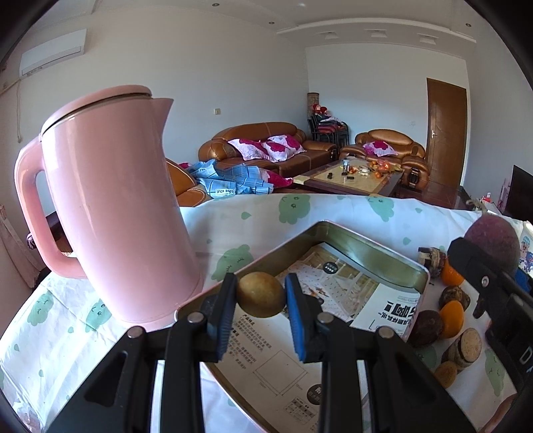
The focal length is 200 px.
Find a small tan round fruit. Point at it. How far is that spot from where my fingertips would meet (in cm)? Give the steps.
Where the fingertips would meet: pixel (260, 281), depth: about 13.1 cm
Small tan round fruit: pixel (261, 295), depth: about 10.3 cm
Forward = object depth - fingertip depth = 10.3 - 13.1 = -2.8 cm
Right of the fingertips: about 0.1 cm
Down from the fingertips: about 0.0 cm
Straight-line distance = sqrt(forward^2 + right^2 + down^2) = sqrt((-2.8)^2 + 0.1^2 + 0.0^2) = 2.8 cm
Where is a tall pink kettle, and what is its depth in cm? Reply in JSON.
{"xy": [113, 213], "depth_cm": 13.1}
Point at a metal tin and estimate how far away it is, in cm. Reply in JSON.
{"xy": [378, 247], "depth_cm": 19.5}
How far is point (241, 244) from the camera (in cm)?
27.8
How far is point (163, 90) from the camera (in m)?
1.781
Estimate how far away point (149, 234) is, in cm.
16.1
